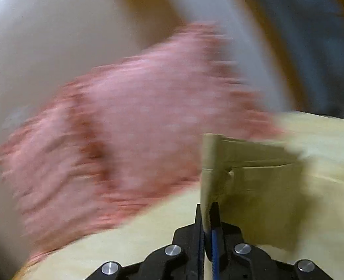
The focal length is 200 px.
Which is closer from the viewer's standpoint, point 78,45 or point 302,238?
point 302,238

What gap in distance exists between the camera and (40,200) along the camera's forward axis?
0.55m

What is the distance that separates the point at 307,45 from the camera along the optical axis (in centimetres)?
89.0

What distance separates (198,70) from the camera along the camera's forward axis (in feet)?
1.54

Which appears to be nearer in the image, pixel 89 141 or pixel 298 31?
pixel 89 141

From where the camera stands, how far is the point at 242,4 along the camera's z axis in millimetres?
591

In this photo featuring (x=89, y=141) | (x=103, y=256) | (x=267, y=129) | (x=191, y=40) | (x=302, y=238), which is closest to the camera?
(x=302, y=238)

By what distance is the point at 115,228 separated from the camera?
430 mm

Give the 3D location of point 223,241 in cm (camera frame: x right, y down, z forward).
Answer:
(2.2, 4.5, 8.1)

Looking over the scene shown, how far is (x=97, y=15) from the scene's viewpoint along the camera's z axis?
0.60 metres

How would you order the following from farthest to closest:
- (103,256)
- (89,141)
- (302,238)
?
(89,141)
(103,256)
(302,238)

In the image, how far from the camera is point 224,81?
49.7cm

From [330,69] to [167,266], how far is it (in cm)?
136.3

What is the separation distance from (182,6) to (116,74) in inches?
13.26

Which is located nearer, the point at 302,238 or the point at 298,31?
the point at 302,238

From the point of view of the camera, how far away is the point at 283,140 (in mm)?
370

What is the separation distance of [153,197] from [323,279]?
45.6 cm

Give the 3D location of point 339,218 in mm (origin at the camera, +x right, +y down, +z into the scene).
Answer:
(157, 72, 134)

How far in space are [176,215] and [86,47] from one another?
0.62 m

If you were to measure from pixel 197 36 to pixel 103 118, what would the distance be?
0.34 meters

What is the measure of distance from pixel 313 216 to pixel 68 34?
33.14 inches

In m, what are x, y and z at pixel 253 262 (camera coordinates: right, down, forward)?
(0.029, 0.046, 0.062)

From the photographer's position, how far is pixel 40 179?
1.834ft
